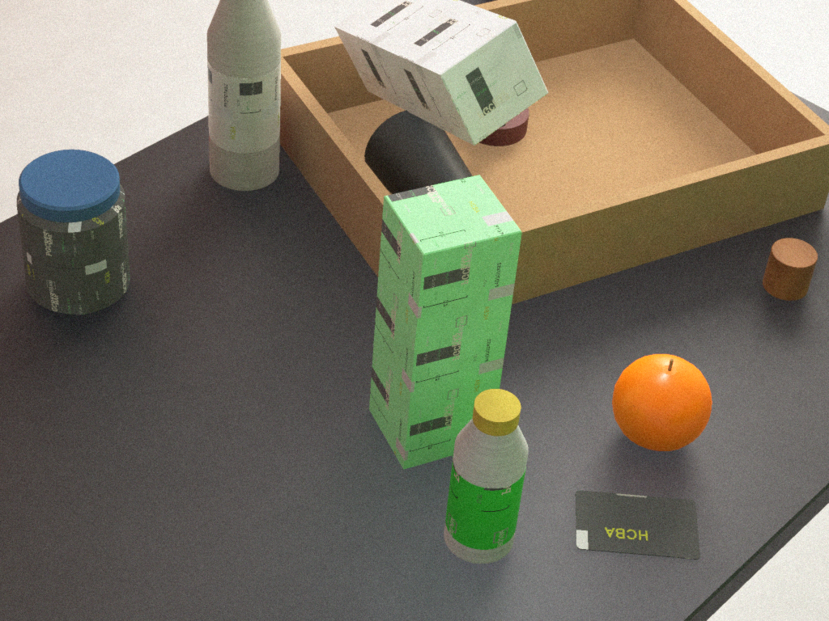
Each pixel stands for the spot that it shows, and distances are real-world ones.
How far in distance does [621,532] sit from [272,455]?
0.254m

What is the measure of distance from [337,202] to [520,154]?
0.191m

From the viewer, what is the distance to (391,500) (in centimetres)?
116.9

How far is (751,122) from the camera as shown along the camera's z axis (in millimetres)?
1492

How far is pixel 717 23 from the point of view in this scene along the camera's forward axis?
2907 mm

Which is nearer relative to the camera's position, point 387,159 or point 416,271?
point 416,271

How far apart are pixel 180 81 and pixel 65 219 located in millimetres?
1484

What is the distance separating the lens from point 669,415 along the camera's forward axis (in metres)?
1.177

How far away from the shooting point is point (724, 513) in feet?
3.874

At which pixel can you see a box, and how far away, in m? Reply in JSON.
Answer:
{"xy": [444, 63], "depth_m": 1.268}

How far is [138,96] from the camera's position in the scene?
2630mm

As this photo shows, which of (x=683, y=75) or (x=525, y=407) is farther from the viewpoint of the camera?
(x=683, y=75)

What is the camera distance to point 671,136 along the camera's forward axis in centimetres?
151.1

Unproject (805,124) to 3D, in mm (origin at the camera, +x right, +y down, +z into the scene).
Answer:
(335, -160, 1424)

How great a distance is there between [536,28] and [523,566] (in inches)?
24.12

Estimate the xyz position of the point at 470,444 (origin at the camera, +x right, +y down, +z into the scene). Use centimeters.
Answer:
(3.6, 8.6, 107.2)

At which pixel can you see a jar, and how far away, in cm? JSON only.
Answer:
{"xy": [73, 231], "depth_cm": 122.5}

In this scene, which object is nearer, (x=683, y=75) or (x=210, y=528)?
(x=210, y=528)

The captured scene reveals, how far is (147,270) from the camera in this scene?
4.369ft
